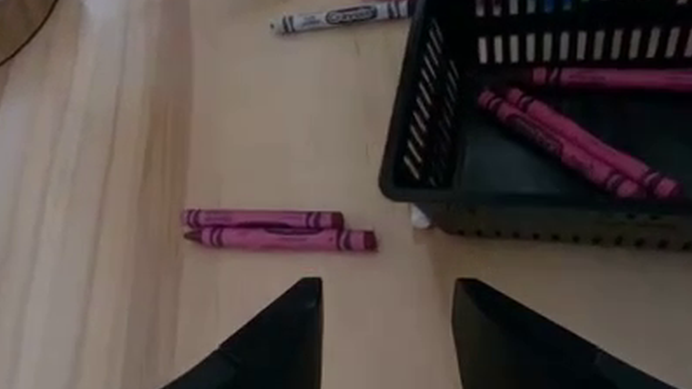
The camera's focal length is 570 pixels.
- camera-nearest of the surface at <203, 332> and the grey crayon at <339, 18>: The surface at <203, 332>
- more remote of the surface at <485, 199> and the surface at <574, 344>: The surface at <485, 199>
- measured distance the grey crayon at <339, 18> to the surface at <485, 199>: 0.167 m
- depth at the surface at <344, 236>: 0.240 m
- the surface at <375, 211> depth value: 0.247 m
- the surface at <13, 229> camera distance: 0.305 m
- the surface at <394, 46> camera depth: 0.297 m
- dist the surface at <203, 332> to the surface at <394, 46>: 0.171 m
